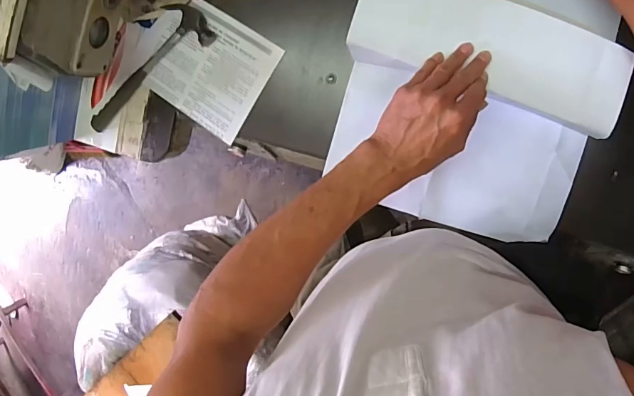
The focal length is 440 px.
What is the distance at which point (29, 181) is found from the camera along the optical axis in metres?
1.93

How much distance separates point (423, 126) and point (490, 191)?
194 mm

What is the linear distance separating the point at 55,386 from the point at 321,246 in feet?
8.13

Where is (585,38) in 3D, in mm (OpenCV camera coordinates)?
(293, -185, 399)

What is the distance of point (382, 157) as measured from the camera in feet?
1.40

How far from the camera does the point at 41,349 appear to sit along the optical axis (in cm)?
215.5

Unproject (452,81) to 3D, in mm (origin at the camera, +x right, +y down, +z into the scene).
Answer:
(131, -116, 406)

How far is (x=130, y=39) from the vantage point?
622 millimetres

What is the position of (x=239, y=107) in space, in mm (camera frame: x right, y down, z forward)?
(-111, -126, 599)

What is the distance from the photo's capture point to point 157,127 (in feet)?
2.10

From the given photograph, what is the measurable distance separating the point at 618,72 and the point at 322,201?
35.6cm

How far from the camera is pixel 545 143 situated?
0.50 meters

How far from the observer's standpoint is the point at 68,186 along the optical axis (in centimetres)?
185.3

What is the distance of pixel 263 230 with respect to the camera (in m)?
0.40

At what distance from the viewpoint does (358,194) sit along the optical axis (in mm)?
416
